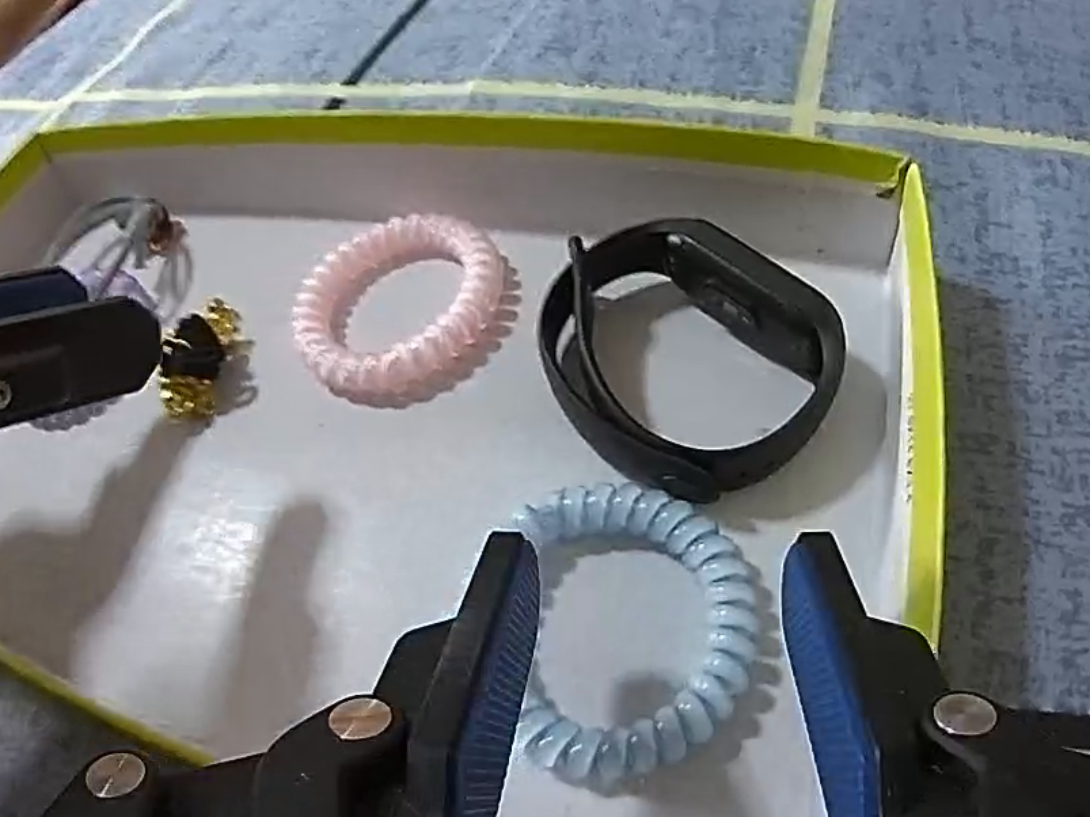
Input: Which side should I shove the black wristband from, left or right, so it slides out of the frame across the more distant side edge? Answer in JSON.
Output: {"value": "right"}
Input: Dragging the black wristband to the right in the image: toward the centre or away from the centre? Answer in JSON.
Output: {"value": "away from the centre"}
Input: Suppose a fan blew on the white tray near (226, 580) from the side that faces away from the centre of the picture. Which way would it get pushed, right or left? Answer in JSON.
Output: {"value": "right"}
